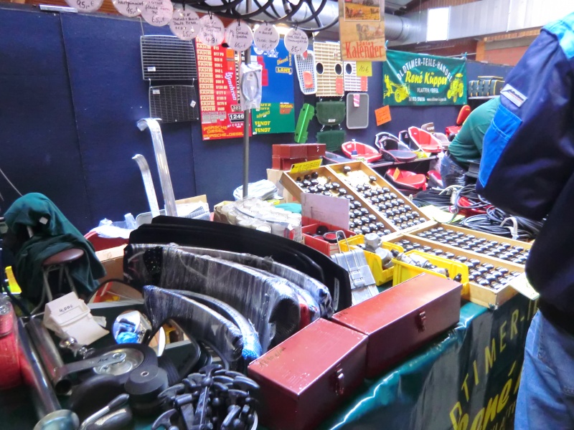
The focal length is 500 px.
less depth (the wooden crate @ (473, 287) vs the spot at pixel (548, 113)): The spot at pixel (548, 113).
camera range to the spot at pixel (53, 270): 1.7 m.
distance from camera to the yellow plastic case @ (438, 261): 1.8 m.
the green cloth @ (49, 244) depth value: 1.7 m.
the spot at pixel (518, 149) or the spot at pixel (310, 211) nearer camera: The spot at pixel (518, 149).
